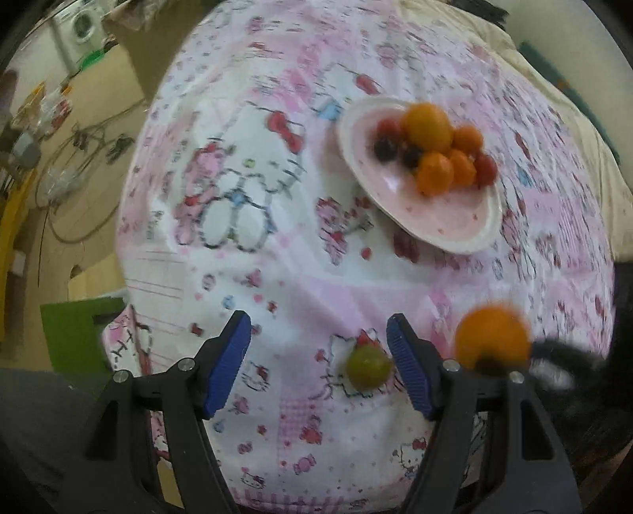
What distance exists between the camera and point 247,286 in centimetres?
14.7

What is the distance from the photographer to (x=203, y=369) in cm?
6.9

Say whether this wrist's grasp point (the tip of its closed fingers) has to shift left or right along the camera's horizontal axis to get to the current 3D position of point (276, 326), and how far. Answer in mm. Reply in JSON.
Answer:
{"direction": "left", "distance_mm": 25}

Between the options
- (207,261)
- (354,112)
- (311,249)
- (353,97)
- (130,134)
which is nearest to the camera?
(207,261)

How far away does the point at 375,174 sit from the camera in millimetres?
213

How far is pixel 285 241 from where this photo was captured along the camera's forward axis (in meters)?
0.16

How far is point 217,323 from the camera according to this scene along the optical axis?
0.14 m

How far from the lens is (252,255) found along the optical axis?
0.15m

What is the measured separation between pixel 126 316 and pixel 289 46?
1.140ft

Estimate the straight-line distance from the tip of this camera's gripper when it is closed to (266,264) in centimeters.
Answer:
4.8

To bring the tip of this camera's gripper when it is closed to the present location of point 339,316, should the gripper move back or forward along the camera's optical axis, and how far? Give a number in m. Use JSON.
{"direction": "forward", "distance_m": 0.031}

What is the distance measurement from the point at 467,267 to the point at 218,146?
0.805 feet

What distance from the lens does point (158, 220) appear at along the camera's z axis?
156 mm

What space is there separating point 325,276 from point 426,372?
106mm

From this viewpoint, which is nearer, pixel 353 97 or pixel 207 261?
pixel 207 261

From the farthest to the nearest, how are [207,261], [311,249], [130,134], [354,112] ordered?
[130,134]
[354,112]
[311,249]
[207,261]

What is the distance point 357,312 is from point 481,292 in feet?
0.44

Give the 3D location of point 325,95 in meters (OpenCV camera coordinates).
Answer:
(0.008, -0.167, 0.218)

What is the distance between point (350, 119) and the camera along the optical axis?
0.678ft

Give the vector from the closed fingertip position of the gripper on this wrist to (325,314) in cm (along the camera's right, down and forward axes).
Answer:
(0.5, 0.5, 2.8)

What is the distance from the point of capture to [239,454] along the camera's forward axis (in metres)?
0.11

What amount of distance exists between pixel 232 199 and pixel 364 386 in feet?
0.50

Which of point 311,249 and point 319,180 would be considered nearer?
point 311,249

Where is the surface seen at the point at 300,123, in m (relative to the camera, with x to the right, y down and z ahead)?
(-0.016, -0.118, 0.199)

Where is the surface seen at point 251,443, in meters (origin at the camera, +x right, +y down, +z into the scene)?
(-0.042, 0.121, 0.116)

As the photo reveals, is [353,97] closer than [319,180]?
No

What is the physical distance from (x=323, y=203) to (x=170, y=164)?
0.14 metres
